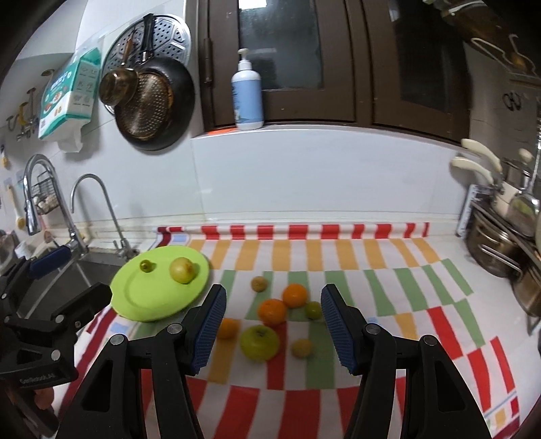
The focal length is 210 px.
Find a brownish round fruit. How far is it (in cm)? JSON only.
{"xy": [260, 284], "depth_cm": 34.1}
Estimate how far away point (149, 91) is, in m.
0.296
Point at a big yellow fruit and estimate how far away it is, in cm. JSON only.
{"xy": [181, 268], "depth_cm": 34.3}
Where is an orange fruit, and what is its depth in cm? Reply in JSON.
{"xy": [271, 311], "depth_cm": 27.5}
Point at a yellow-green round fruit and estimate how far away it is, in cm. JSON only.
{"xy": [301, 348], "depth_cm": 23.3}
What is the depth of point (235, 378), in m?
0.213
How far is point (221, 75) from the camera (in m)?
0.373
